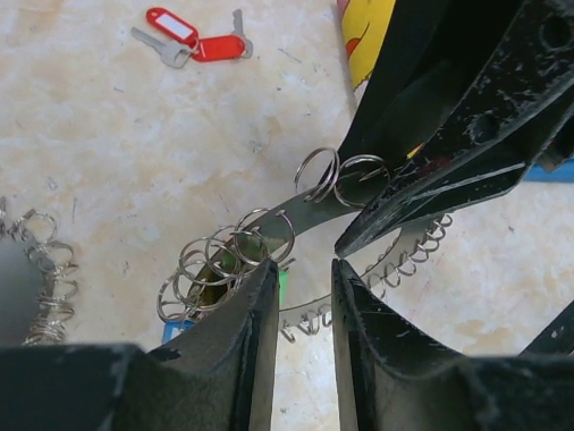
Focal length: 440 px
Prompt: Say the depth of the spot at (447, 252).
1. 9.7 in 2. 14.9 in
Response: 2.

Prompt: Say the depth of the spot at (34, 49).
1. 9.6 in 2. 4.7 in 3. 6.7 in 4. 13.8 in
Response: 4.

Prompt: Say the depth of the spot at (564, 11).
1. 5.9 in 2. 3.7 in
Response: 2.

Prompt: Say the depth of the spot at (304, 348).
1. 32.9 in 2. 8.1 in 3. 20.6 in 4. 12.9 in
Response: 4.

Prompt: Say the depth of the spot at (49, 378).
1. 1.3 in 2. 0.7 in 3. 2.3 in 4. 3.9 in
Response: 1.

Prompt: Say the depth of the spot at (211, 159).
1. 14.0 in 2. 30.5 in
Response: 1.

